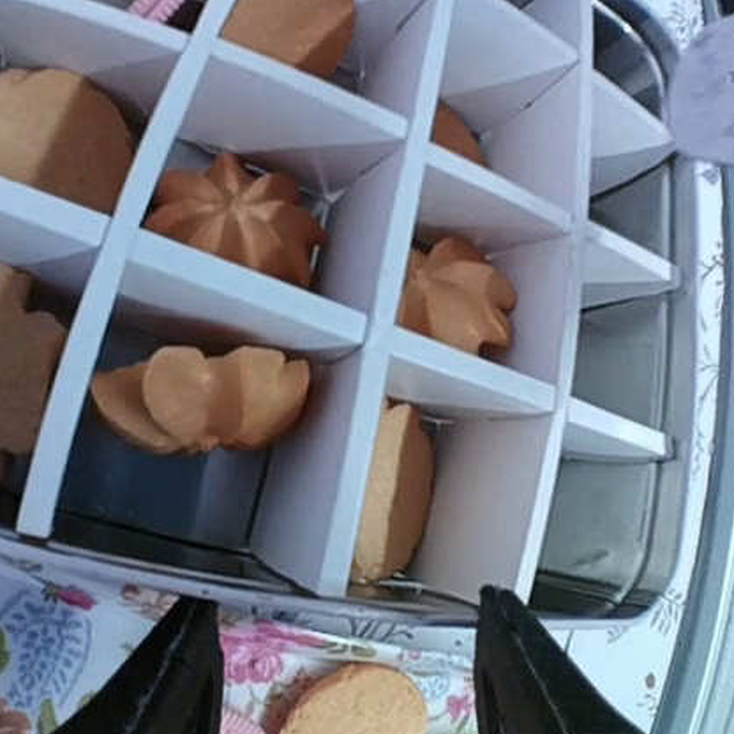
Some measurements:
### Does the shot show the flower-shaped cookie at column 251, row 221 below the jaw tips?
no

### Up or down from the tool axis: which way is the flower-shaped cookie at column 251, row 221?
up

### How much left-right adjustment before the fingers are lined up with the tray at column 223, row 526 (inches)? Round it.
left: 1 in

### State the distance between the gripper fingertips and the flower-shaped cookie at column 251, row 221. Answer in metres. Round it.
~0.08 m

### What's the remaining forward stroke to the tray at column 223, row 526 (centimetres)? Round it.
~3 cm

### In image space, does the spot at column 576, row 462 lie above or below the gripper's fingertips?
above

